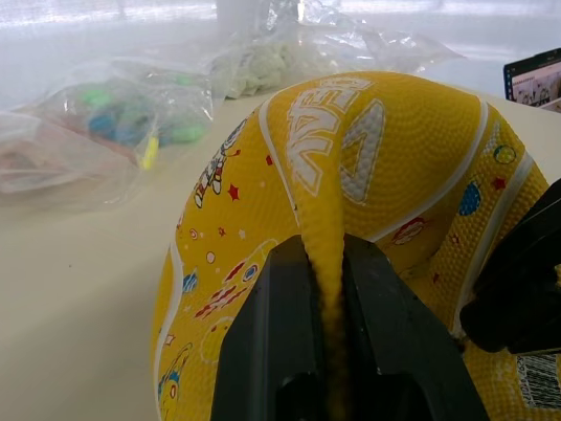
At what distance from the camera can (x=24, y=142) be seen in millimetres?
358

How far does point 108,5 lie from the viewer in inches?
23.63

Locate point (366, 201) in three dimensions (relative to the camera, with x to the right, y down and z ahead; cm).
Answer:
(2.2, -0.2, 10.7)

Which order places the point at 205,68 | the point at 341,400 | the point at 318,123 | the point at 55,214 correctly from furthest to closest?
the point at 205,68 > the point at 55,214 > the point at 318,123 > the point at 341,400

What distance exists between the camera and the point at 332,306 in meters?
0.071

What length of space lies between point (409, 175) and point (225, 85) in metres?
0.477

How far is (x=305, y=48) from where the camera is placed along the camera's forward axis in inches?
24.31

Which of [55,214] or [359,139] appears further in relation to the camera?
[55,214]

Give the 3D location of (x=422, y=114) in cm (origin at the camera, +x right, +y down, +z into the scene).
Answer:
(3.9, -2.6, 11.3)

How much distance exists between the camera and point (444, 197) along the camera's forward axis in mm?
126

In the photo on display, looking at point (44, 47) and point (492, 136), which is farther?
point (44, 47)

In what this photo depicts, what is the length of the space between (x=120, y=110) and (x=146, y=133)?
4.1 cm

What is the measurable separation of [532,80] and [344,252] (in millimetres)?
883

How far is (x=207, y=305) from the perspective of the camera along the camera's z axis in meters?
0.137

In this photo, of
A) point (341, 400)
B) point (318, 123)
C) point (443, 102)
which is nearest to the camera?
point (341, 400)

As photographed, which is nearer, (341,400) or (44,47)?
(341,400)

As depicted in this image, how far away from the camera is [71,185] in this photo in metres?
0.347

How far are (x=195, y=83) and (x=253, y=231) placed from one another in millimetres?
400

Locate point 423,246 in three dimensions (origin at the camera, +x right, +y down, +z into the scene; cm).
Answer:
(4.6, 1.2, 13.3)

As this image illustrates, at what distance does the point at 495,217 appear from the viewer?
0.135m

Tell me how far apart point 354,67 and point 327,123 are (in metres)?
0.552

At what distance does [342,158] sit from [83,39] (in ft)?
2.040

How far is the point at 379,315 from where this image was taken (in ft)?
0.208
